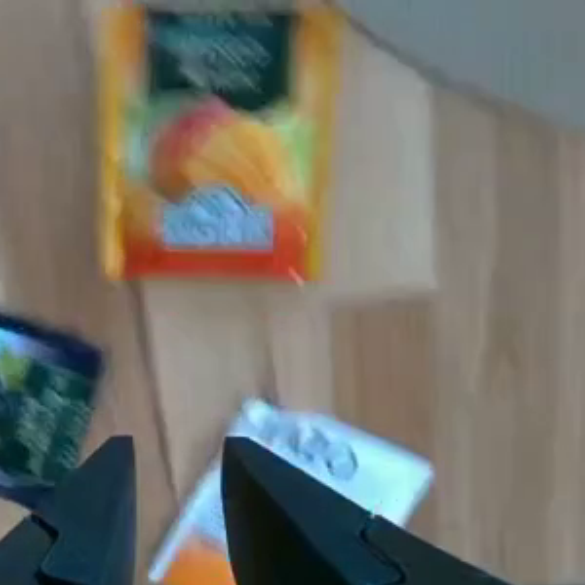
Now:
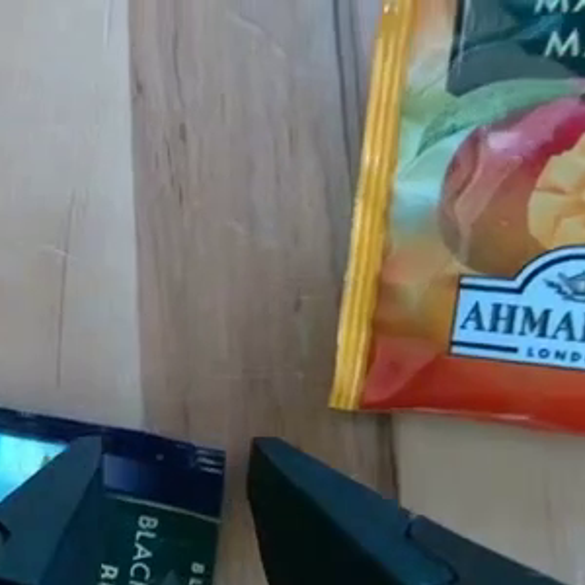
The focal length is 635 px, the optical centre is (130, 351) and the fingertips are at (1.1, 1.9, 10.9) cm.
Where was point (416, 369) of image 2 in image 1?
[149, 256]
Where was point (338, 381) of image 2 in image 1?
[108, 264]
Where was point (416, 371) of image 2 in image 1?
[149, 257]
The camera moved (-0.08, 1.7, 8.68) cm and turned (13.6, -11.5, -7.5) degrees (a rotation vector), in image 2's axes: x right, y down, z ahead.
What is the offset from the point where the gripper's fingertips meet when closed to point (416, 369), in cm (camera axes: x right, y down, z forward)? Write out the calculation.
Match in image 1: (149, 256)
Lens distortion: small
Corrected for the turn = (149, 256) rotated by (-13.6, 11.5, 7.5) degrees = (281, 419)
Shift in x = 281 - 416 = -135 px
Pixels from centre = 281 - 130 = 151 px
Depth = (focal length * move right - pixels from centre * move ahead) / shift = (635 * (-0.08) - 151 * 8.68) / (-135) = (-50.8 - 1310.68) / (-135) = -1361.48 / (-135) = 10.1 cm
Right of the camera = (x - centre x) * depth / focal length = (416 - 130) * 10.1 / 635 = 4.5 cm
Down from the camera = (y - centre y) * depth / focal length = (369 - 351) * 10.1 / 635 = 0.3 cm
Offset = (right, down, depth) - fingertips = (4.5, 0.3, 10.1) - (1.1, 1.9, 10.9) = (3.4, -1.6, -0.8) cm
Would closing now pinch that exact spot? maybe
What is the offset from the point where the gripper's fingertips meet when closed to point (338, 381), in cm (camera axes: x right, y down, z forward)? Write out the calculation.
Match in image 1: (108, 264)
Lens distortion: small
Corrected for the turn = (108, 264) rotated by (-13.6, 11.5, 7.5) degrees = (238, 422)
Shift in x = 238 - 338 = -100 px
Pixels from centre = 238 - 130 = 108 px
Depth = (focal length * move right - pixels from centre * move ahead) / shift = (635 * (-0.08) - 108 * 8.68) / (-100) = (-50.8 - 937.44) / (-100) = -988.24 / (-100) = 9.9 cm
Right of the camera = (x - centre x) * depth / focal length = (338 - 130) * 9.9 / 635 = 3.2 cm
Down from the camera = (y - centre y) * depth / focal length = (381 - 351) * 9.9 / 635 = 0.5 cm
Offset = (right, down, depth) - fingertips = (3.2, 0.5, 9.9) - (1.1, 1.9, 10.9) = (2.1, -1.4, -1.0) cm
Would closing now pinch that exact spot? maybe
